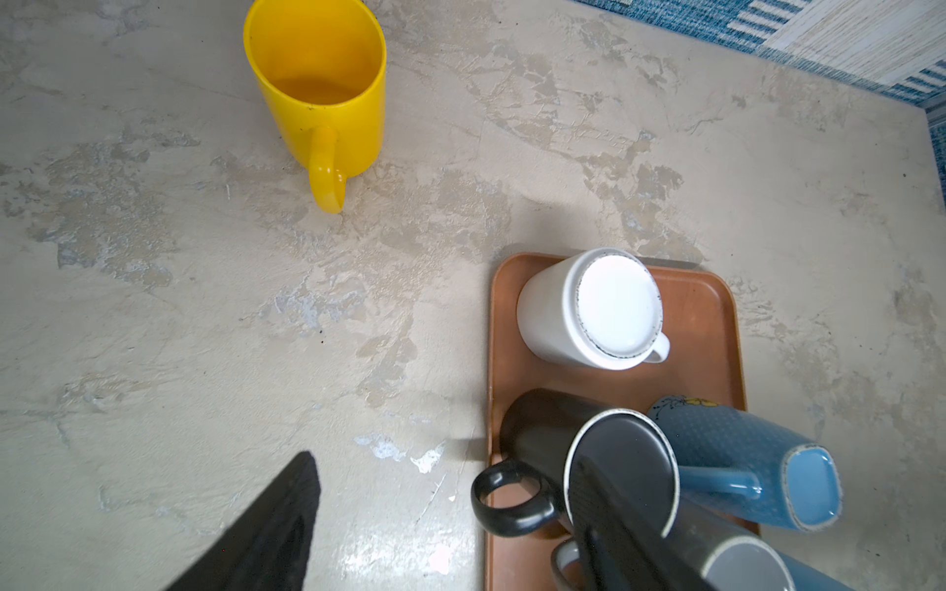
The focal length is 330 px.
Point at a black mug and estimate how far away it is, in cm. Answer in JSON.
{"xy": [559, 427], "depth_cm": 21.4}
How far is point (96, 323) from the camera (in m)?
0.23
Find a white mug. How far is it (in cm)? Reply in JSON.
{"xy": [589, 309], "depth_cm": 22.7}
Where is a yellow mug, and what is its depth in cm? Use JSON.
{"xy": [313, 44], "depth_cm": 23.8}
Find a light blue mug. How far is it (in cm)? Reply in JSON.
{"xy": [754, 471], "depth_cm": 22.6}
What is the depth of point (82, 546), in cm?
21.4
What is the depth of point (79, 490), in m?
0.22
